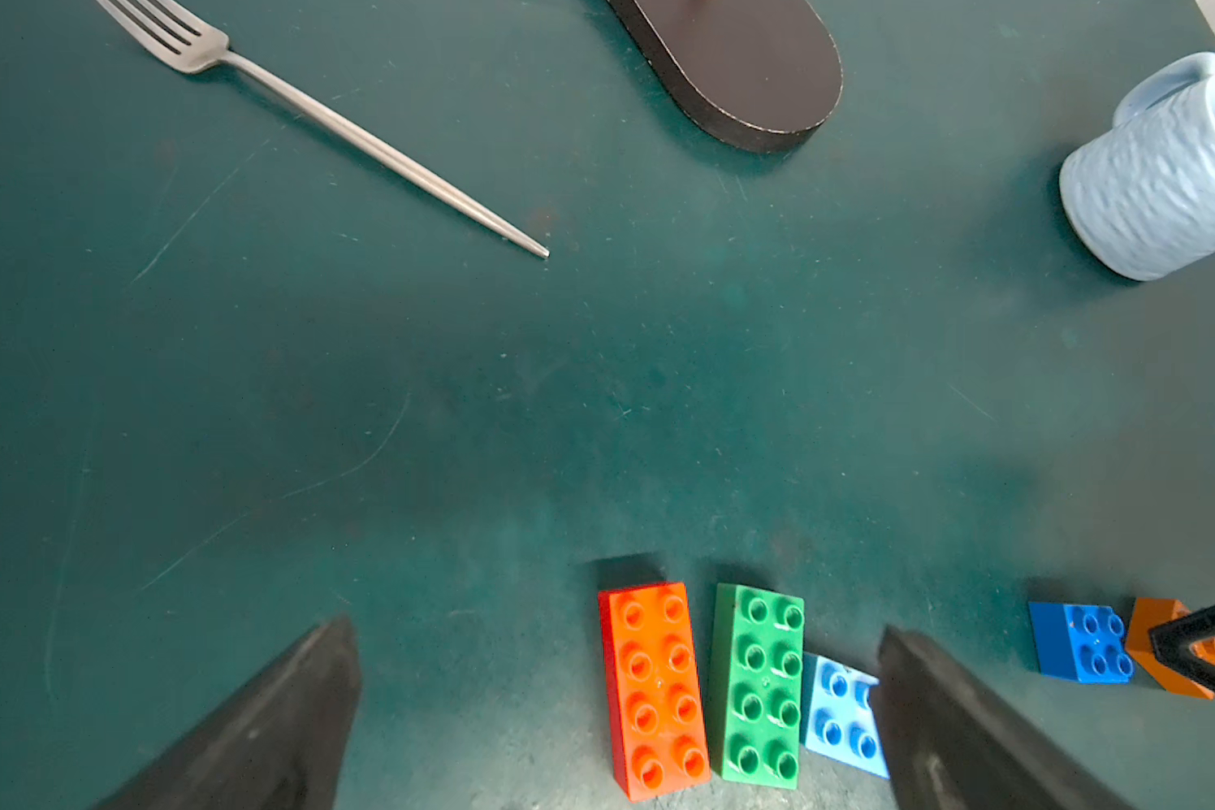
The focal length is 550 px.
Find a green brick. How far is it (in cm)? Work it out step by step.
Location: (758, 621)
Endpoints: (710, 684), (800, 687)
Size in pixels = √((800 − 710)² + (687 − 684)²) = 90 px
Actual size ≈ 3.6 cm
Depth = focal length × actual size ÷ size in pixels = 550 × 3.6 ÷ 90 = 22.0 cm
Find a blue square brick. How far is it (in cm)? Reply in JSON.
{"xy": [1077, 631], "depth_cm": 25.7}
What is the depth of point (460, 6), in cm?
29.6
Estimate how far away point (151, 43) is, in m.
0.24
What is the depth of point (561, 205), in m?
0.28
